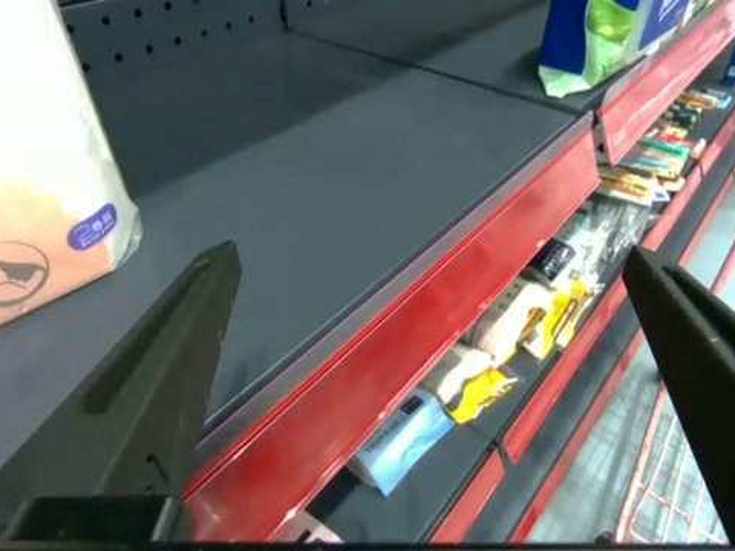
Q: For this image, determine the depth of the shelf board at (366, 182). Use inches. Digits only.
A: 10.9
Q: what is distance of pixel (270, 78) to the camera
Use inches. Digits only.
A: 15.7
Q: How much distance separates the camera from pixel (3, 374)? Use inches. Digits only.
A: 7.8
